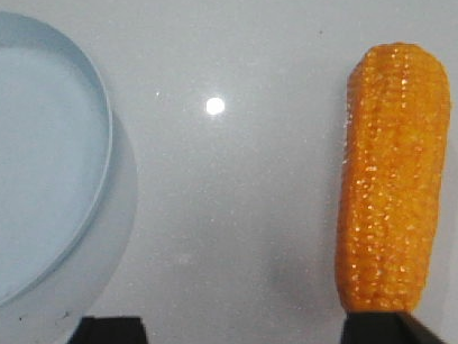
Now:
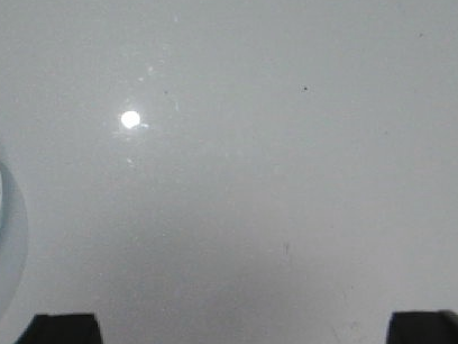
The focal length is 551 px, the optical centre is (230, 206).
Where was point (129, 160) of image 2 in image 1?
[270, 113]
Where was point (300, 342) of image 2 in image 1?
out of view
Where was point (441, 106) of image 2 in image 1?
out of view
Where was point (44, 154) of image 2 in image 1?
[163, 99]
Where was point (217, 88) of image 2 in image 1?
[391, 27]
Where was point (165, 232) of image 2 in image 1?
[314, 209]
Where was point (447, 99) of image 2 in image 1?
out of view
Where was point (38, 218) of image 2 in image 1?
[152, 178]
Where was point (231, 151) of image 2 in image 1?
hidden
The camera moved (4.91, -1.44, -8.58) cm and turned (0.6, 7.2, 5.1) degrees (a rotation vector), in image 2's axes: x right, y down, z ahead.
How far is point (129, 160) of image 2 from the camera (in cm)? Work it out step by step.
In image 1: (270, 113)
Lens distortion: small
Without the rotation = (270, 113) rotated by (-0.6, -7.2, -5.1) degrees = (193, 119)
Shift in x = 193 − 129 = 64 px
Pixels from centre = 193 − 230 = -37 px
Depth = (focal length × move right − pixels from centre × move ahead) ÷ shift = (551 × 4.91 − (-37) × (-8.58)) ÷ 64 = (2705.41 − 317.46) ÷ 64 = 2387.95 ÷ 64 = 37.3 cm
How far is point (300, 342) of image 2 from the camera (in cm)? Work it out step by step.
In image 1: out of view, so can't triangulate
Depth by eye ≈ 33.0 cm
